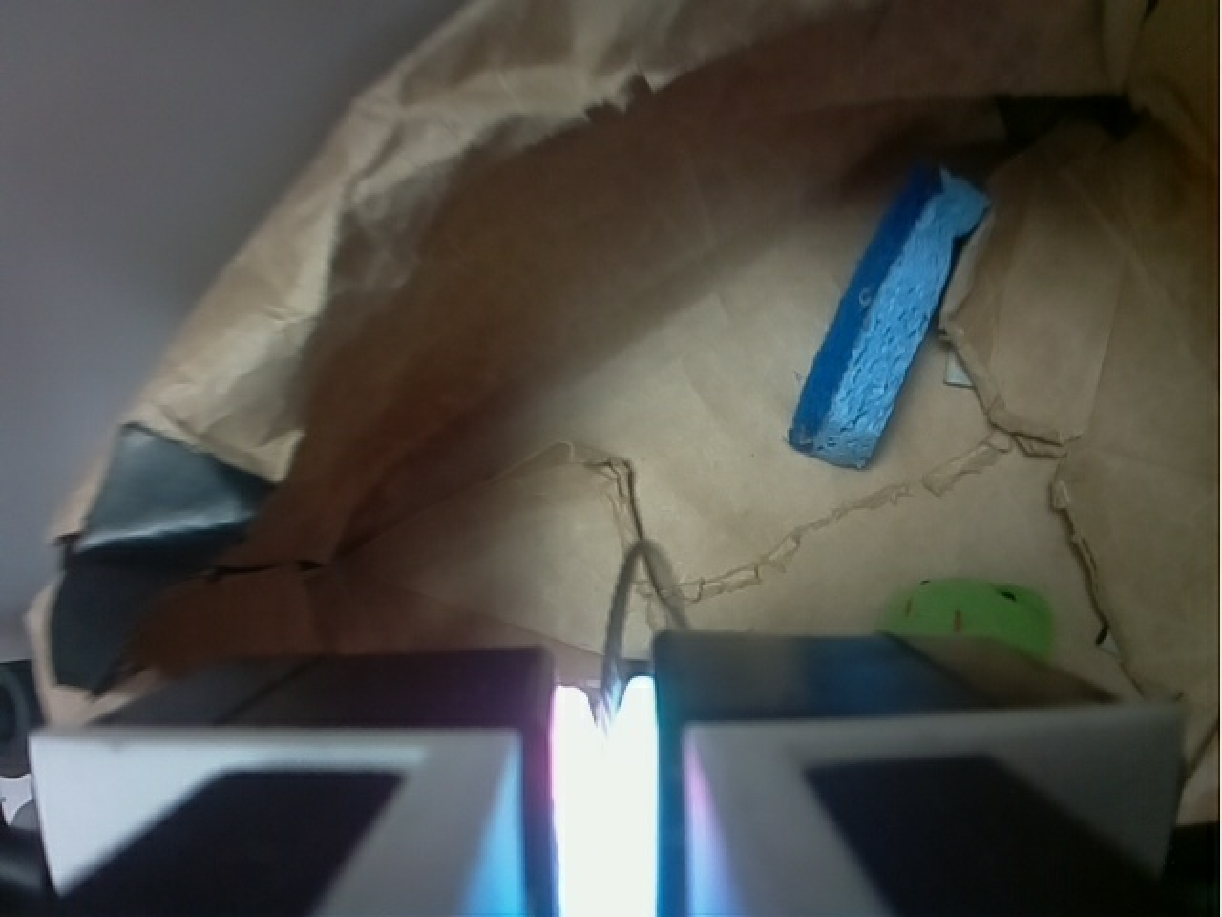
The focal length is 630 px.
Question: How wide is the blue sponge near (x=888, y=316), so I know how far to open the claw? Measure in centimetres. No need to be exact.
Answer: Approximately 2 centimetres.

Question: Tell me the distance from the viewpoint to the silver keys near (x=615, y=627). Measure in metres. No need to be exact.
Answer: Approximately 0.18 metres.

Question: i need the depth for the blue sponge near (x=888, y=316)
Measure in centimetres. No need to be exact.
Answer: Approximately 15 centimetres.

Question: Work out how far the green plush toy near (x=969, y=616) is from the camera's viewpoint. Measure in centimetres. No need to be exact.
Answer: Approximately 16 centimetres.

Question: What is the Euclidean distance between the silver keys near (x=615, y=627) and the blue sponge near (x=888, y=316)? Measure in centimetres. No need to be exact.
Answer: Approximately 11 centimetres.

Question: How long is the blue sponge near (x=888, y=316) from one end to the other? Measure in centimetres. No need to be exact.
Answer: Approximately 8 centimetres.

